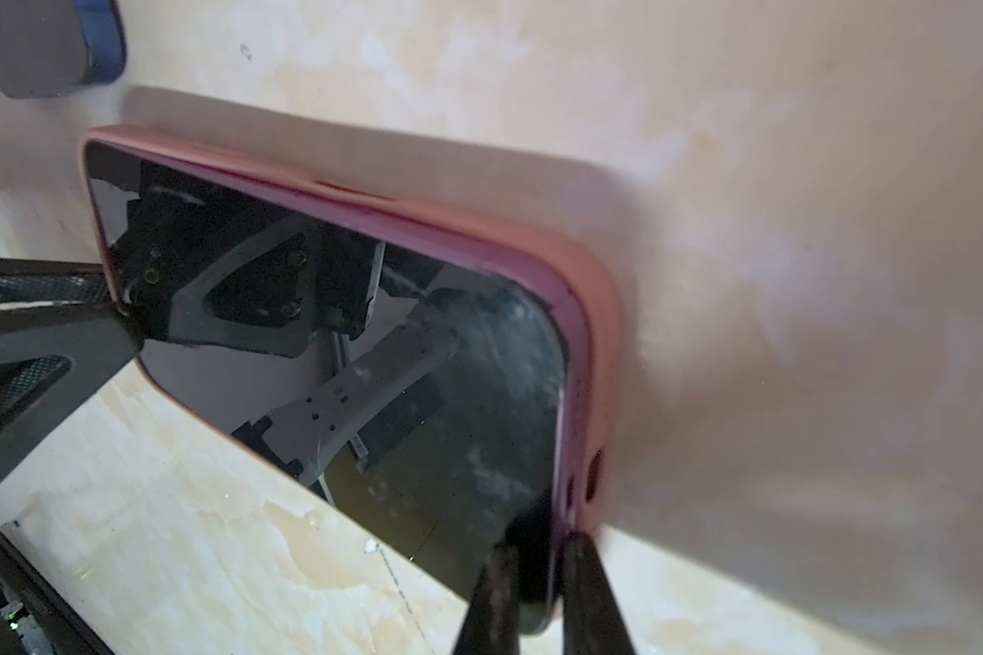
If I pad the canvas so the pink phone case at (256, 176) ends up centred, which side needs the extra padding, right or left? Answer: left
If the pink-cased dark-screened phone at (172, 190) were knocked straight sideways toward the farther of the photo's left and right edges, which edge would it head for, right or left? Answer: right
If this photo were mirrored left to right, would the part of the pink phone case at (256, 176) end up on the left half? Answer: no
